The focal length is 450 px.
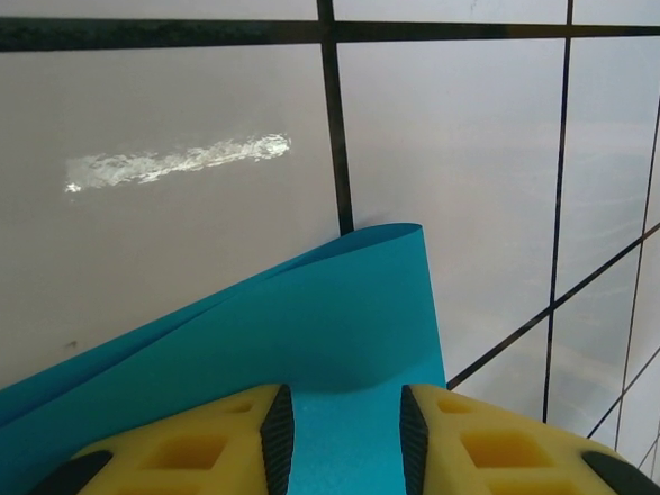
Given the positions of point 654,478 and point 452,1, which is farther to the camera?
point 654,478

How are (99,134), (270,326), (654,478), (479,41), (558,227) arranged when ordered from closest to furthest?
(99,134) → (270,326) → (479,41) → (558,227) → (654,478)

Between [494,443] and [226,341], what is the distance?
48mm

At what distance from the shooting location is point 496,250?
5.44 inches

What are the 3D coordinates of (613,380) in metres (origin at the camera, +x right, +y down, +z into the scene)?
(0.159, 0.075, 0.245)

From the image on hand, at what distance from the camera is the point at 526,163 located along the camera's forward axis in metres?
0.139

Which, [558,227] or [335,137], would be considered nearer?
[335,137]

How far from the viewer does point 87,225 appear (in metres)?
0.065

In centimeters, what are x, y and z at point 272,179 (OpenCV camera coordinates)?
(-1.1, -1.3, 8.3)

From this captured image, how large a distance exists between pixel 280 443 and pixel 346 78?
72 millimetres

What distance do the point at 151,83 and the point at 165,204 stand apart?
0.018 m

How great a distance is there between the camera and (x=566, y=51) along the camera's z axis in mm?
142

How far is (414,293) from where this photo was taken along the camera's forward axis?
108 mm

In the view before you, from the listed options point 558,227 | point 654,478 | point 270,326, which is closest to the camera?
point 270,326

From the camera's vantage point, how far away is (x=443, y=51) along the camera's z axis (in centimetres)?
10.5

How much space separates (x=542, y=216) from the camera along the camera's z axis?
15.3cm

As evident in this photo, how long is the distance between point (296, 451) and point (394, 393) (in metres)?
0.029

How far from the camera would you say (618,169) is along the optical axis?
18.9 centimetres

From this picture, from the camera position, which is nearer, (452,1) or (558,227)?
(452,1)

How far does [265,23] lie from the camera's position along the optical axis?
7.6 centimetres

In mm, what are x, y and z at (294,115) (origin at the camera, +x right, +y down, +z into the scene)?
(-7, -25, 83)

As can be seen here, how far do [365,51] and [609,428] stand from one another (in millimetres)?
275
